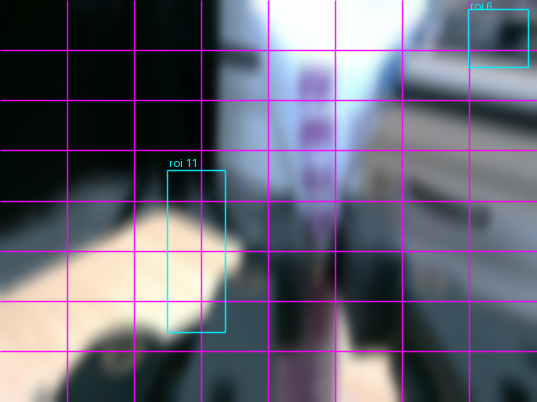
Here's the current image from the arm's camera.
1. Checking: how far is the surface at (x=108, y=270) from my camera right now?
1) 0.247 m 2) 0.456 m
2)
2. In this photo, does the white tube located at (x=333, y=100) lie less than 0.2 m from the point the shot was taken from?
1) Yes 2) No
1)
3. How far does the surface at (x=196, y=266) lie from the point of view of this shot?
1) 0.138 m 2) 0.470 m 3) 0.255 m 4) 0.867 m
2)
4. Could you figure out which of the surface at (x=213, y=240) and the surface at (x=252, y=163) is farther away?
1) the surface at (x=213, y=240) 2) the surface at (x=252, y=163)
2)
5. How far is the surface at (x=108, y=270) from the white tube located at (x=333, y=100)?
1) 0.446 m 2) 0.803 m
1)
